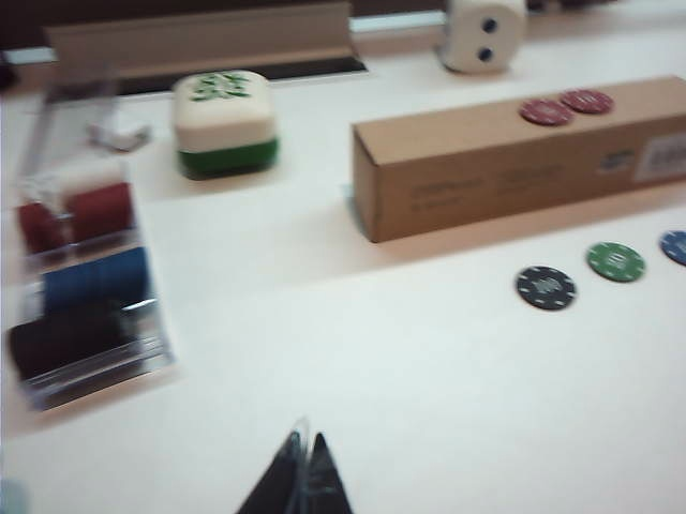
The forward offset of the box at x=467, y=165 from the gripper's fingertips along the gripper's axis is 27cm.
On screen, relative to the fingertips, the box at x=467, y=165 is higher.
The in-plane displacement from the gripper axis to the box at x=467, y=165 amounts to 9cm right and 3cm down.
